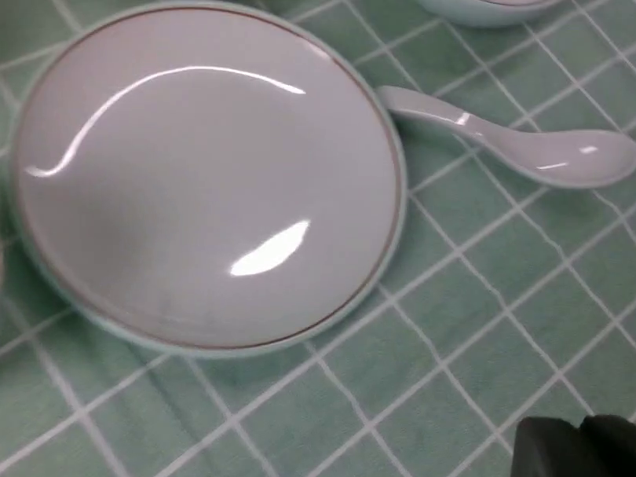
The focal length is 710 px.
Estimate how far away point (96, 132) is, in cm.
32.5
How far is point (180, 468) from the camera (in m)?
0.288
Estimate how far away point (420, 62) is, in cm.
40.7
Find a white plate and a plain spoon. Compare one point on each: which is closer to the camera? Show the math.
White plate: pixel (210, 187), depth ≈ 33.5 cm
Plain spoon: pixel (579, 158), depth ≈ 38.4 cm
Comparison: 33.5 < 38.4
Answer: white plate
